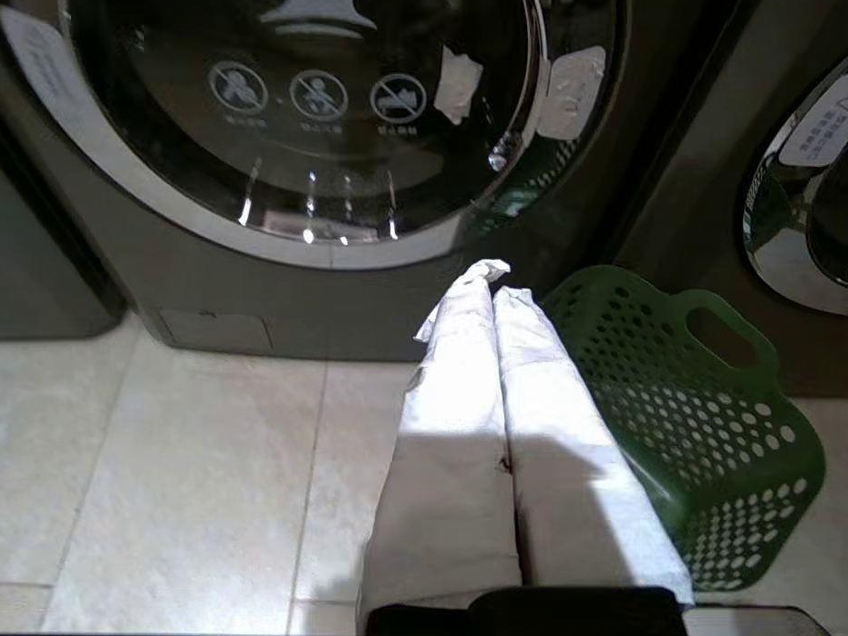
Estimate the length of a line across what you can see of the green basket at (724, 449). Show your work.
True span ≈ 37.2 cm
Edges: (627, 272), (779, 548)
Span in the image = √((779 − 627)² + (548 − 272)²) = 315 px
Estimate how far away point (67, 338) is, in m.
0.986
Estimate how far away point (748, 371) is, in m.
0.738
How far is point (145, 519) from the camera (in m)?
0.868
